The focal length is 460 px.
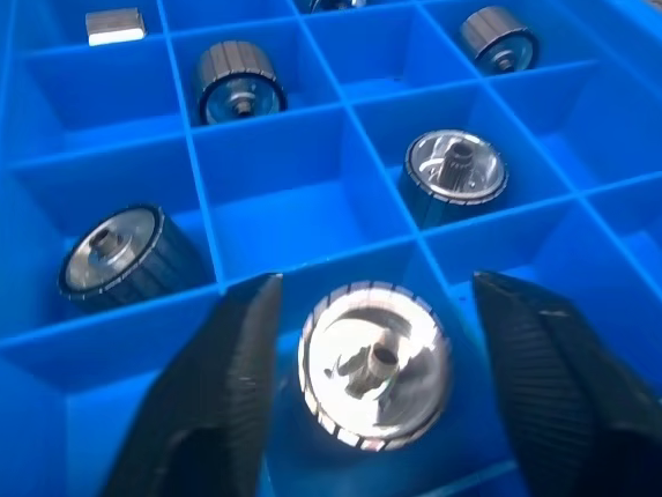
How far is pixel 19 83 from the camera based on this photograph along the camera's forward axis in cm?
14.5

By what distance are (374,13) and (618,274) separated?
0.134 m

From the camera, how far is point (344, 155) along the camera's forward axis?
0.156m

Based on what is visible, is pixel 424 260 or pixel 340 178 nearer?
pixel 424 260

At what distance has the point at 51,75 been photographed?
16.1cm

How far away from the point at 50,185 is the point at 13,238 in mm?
24

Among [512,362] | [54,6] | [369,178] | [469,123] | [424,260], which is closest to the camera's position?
[512,362]

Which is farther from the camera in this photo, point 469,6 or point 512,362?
point 469,6

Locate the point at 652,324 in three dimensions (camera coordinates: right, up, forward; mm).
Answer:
(81, -19, 113)

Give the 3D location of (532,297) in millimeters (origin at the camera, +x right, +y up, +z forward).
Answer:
(38, -9, 86)

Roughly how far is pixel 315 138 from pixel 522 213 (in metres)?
0.070

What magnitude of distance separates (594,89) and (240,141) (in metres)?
0.135

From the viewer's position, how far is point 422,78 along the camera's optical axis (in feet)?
0.632

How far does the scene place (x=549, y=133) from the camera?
0.191 m

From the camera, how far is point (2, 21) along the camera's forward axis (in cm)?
14.7

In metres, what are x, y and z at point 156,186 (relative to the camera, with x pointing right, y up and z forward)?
(-0.056, 0.020, 0.146)

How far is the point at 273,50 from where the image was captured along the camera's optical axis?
17.8 centimetres

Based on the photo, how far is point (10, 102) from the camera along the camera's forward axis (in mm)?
135

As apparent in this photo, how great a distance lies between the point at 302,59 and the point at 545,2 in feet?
0.337

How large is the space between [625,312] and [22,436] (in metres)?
0.149

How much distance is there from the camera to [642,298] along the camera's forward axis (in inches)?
4.50

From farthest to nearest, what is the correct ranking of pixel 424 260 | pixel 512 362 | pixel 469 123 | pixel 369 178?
pixel 469 123 > pixel 369 178 > pixel 424 260 > pixel 512 362
